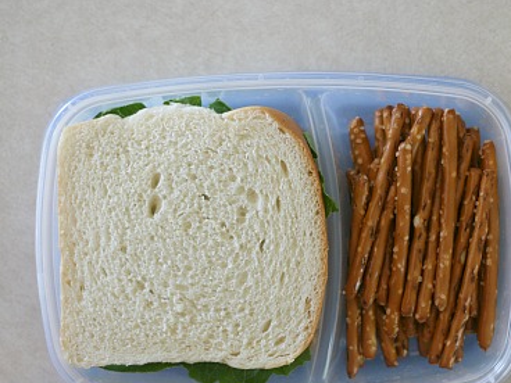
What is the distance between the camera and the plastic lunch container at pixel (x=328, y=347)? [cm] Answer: Around 47.0 centimetres
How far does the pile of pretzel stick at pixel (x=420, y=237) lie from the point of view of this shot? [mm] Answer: Around 446 millimetres
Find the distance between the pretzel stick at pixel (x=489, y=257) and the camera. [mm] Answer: Around 453 millimetres
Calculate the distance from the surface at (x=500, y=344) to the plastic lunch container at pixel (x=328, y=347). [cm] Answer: Around 7.9 centimetres
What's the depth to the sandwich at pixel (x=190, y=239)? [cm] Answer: Around 43.9 centimetres
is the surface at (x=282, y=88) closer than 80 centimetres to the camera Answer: Yes
